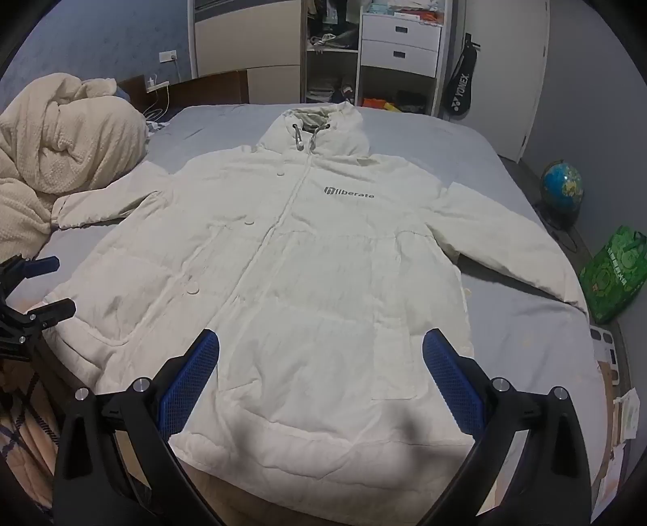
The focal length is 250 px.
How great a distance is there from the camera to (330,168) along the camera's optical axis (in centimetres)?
46.3

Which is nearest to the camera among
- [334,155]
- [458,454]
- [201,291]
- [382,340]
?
[458,454]

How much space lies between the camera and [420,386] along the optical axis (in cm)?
17.3

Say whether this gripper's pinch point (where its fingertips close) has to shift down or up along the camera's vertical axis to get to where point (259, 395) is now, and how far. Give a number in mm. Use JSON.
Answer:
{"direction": "down", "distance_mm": 66}

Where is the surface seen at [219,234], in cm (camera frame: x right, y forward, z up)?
(-14.8, 33.6, 4.1)

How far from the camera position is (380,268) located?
28.1 centimetres

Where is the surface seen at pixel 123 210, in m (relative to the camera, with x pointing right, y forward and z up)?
(-0.406, 0.378, 0.108)

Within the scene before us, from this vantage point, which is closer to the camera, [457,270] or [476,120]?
[457,270]

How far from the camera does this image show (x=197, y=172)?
1.513 feet

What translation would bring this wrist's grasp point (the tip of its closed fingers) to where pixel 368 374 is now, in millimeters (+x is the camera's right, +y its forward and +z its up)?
(35, 56, -53)

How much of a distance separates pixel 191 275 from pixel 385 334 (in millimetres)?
226

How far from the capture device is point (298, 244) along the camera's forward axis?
0.32 metres

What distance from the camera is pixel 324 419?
0.16m

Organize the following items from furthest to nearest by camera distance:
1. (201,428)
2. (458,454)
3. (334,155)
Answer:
(334,155) → (201,428) → (458,454)

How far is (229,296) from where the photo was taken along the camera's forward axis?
0.25m

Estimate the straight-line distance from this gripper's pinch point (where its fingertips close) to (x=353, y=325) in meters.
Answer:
0.10

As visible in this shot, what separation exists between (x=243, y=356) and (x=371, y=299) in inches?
5.27

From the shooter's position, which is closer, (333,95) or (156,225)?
(156,225)

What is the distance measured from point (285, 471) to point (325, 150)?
528 millimetres

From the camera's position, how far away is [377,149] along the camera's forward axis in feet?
1.95

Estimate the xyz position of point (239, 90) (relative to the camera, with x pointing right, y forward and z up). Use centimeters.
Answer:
(-43.4, 101.2, 89.4)

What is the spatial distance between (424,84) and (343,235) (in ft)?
6.44

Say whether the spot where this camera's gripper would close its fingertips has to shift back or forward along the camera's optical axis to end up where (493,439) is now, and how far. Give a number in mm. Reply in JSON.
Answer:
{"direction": "back", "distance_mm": 88}

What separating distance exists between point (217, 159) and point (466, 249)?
524 millimetres

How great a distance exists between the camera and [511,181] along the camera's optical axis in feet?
1.79

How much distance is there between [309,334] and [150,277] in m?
0.20

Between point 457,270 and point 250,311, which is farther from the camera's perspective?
point 457,270
